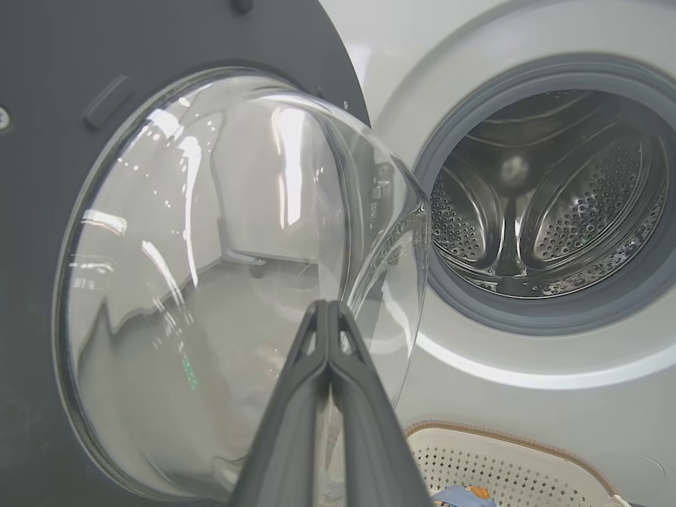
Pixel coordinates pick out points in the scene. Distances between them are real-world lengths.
Q1. What's the length of the vector from the point at [443, 287] to the point at [455, 453]? Tell me briefly.
A1. approx 0.265 metres

Q2. What's the length of the vector from the point at [484, 190] to the point at [624, 91]? Tell me briefly.
A2. approx 0.365 metres

Q3. What's the length of the vector from the point at [410, 96] to the point at [409, 80]? Tell me briefly.
A3. approx 0.018 metres

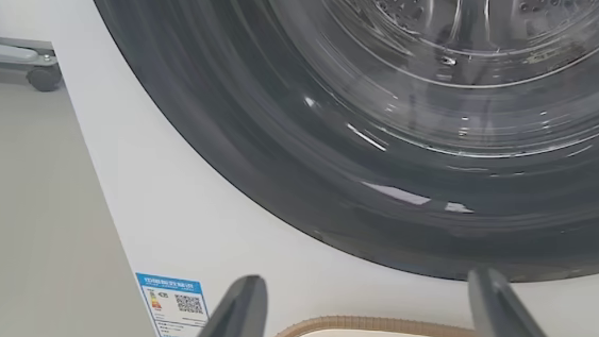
Q4. What's the length of the vector from the point at [237, 116] to the point at [430, 326]? Tell me briefly.
A4. approx 0.249 metres

Q5. What's the length of the vector from the white washing machine at [176, 234] to the washing machine door at [229, 137]? Tell me briefly.
A5. approx 0.147 metres

Q6. What's the length of the vector from the point at [364, 285] to the point at [484, 124]? Tell me briefly.
A6. approx 0.179 metres

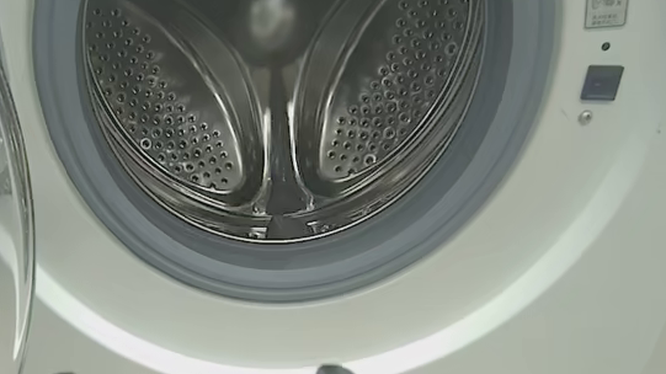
Q7. What's the length of the vector from the point at [639, 260] to the steel drum at [277, 54]? Tell me briefly.
A7. approx 0.291 metres

Q8. What's the length of the vector from the point at [484, 102] to the point at [132, 17]? Tell me briefly.
A8. approx 0.237 metres

Q9. What's the length of the vector from the point at [533, 10] to the point at [383, 14]? Tell me briefly.
A9. approx 0.088 metres

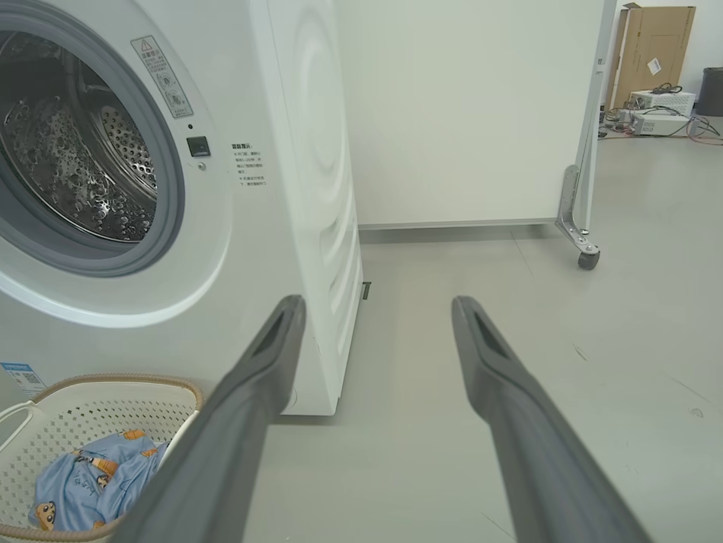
Q10. What's the length of the vector from the point at [672, 52] to the wheeled white panel at [471, 114]? Tell me briefly.
A10. approx 2.579 metres

Q11. What's the length of the vector from the point at [406, 93] to the point at [627, 360]? Tell me briefly.
A11. approx 0.790 metres

Q12. What's the length of the vector from the point at [525, 432] to the point at [682, 497]? Tell me briefly.
A12. approx 0.643 metres

